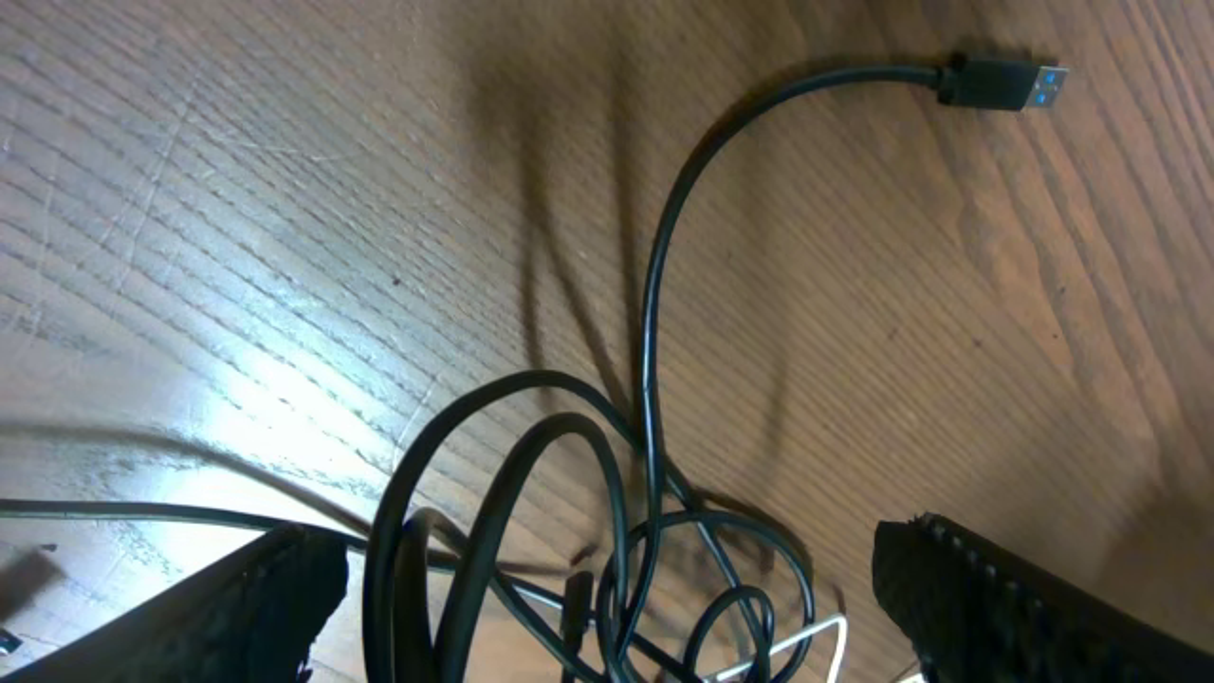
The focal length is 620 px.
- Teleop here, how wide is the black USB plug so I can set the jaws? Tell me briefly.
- Something like 1.4 cm.
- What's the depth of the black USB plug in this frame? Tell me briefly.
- 18.7 cm, roughly.
